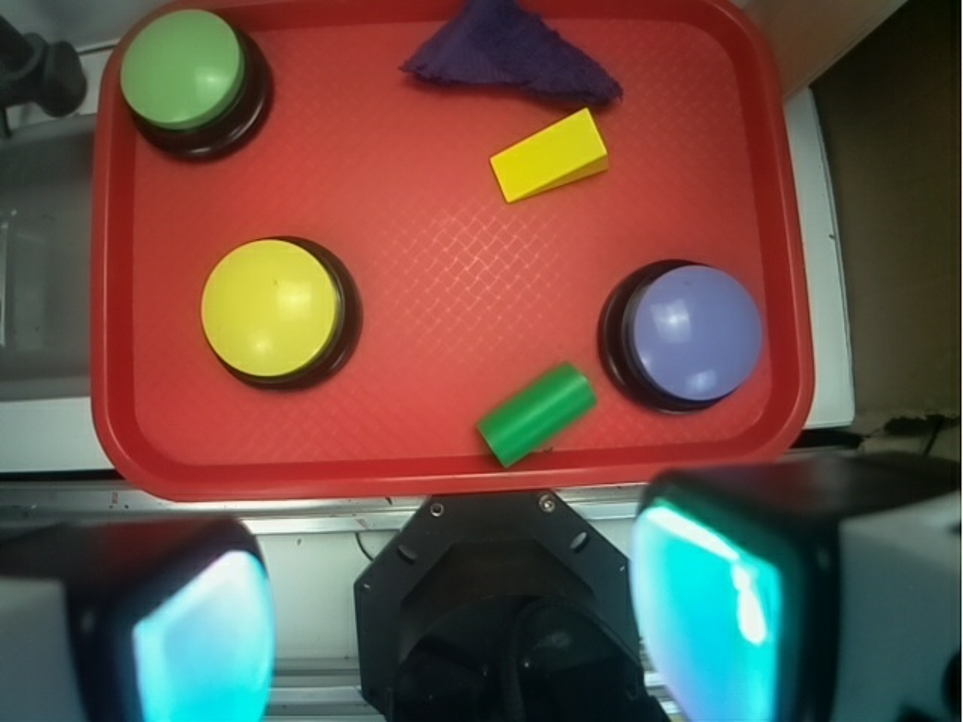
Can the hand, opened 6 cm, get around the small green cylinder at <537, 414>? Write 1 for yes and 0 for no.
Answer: 1
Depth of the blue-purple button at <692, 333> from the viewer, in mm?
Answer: Depth: 244 mm.
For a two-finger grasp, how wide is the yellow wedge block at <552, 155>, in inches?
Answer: About 1.2 in.
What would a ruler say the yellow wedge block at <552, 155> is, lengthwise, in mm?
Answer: Estimated 60 mm.
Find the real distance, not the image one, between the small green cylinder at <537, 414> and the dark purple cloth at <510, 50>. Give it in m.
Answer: Approximately 0.204 m.
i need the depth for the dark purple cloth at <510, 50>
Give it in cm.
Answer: The dark purple cloth at <510, 50> sits about 27.2 cm away.
